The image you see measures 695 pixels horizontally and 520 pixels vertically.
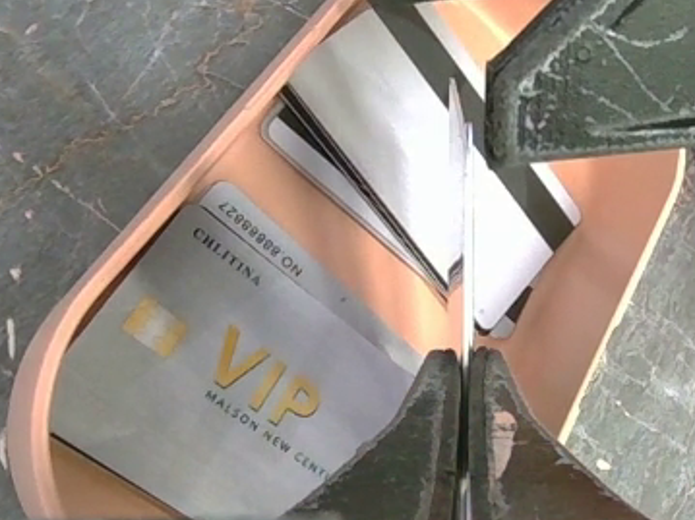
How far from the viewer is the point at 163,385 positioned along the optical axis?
177mm

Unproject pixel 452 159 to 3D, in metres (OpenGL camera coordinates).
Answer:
(0.029, 0.027, -0.226)

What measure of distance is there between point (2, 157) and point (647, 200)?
0.16m

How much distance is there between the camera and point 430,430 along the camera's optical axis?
0.10m

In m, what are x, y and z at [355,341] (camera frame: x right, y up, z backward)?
(0.003, -0.019, -0.198)

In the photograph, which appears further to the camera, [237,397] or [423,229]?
[423,229]

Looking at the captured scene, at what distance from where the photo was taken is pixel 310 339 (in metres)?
0.19

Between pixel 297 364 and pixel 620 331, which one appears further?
pixel 620 331

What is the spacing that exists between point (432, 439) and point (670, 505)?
0.19 meters

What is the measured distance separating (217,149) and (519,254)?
0.09 meters

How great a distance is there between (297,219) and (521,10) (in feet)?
0.31

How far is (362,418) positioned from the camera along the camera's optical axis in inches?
7.66

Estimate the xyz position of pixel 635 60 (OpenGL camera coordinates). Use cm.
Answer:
(3.6, 2.5, -10.1)

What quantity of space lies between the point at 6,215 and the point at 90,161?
2.1cm

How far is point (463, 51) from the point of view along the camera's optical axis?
0.776 feet

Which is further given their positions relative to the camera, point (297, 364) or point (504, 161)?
point (297, 364)

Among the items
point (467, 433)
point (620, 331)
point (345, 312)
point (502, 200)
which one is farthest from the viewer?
point (620, 331)

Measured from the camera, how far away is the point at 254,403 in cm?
18.4

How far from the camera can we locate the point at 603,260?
0.23m

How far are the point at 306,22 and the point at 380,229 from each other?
5.9cm

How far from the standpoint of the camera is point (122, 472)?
0.17 metres

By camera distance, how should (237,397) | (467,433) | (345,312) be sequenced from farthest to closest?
(345,312)
(237,397)
(467,433)

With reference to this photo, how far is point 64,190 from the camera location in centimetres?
19.0
